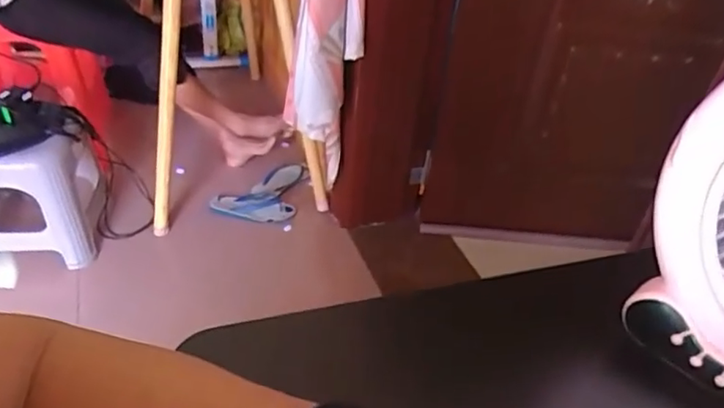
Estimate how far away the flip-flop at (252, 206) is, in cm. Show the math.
Edges: (209, 202), (296, 210)
Real span ≈ 26.2 cm
Span in the image = √((296 − 209)² + (210 − 202)²) = 87 px
Focal length ≈ 570 px
Distance = focal length × real span ÷ span in the image = 570 × 26.2 ÷ 87 = 171.7 cm
